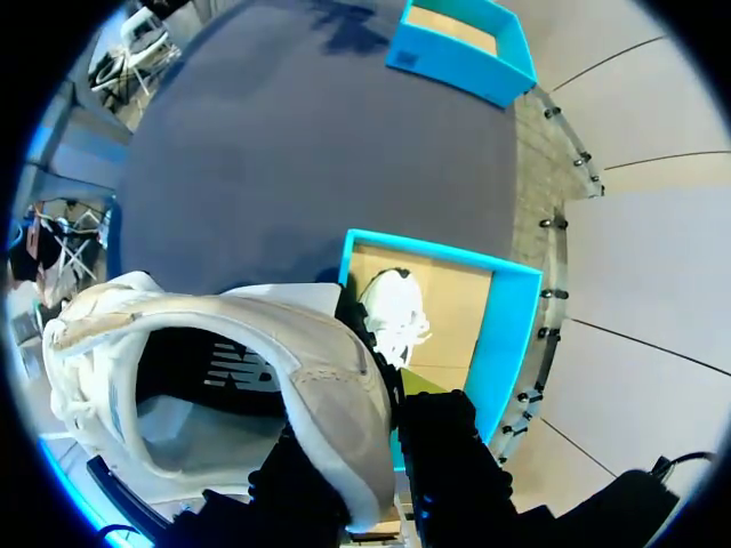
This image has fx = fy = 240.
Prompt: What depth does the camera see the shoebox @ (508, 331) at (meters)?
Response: 0.375 m

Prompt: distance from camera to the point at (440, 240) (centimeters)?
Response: 43.3 cm

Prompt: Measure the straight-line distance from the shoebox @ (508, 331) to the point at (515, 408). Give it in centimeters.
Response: 170.9 cm

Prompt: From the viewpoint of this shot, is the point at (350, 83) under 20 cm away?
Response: nope

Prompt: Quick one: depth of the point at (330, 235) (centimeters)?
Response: 39.8 cm

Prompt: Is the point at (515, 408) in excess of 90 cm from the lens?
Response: yep

